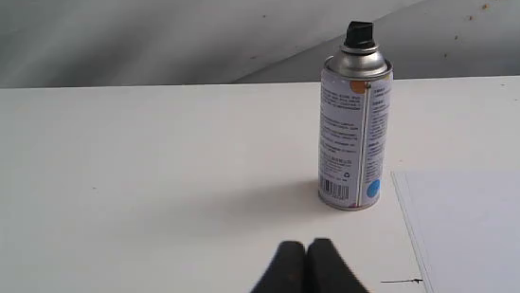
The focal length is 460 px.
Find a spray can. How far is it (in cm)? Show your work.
Position in the image: (353, 132)
Endpoints: (350, 210), (359, 21)
Apparent size = sqrt((359 - 350)^2 + (210 - 21)^2) = 189 px
Actual size: about 16.5 cm
Distance = focal length * actual size / apparent size = 460 * 16.5 / 189 = 40.2 cm
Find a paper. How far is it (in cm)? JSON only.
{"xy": [517, 250], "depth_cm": 38.6}
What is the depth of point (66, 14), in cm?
69.7
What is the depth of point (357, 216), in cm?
42.3
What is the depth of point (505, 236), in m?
0.401
